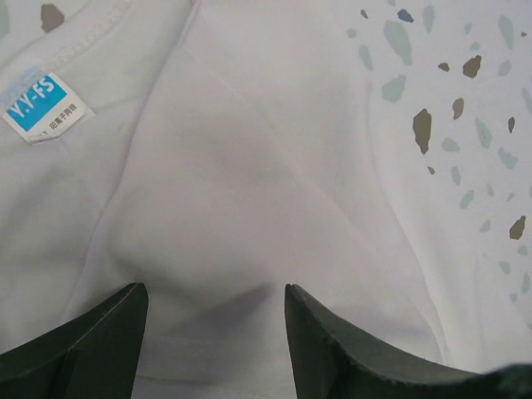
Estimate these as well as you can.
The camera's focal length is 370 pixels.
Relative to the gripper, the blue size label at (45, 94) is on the left.
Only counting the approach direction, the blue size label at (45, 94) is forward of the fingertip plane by 52 millimeters.
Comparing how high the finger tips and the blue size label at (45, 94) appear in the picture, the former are lower.
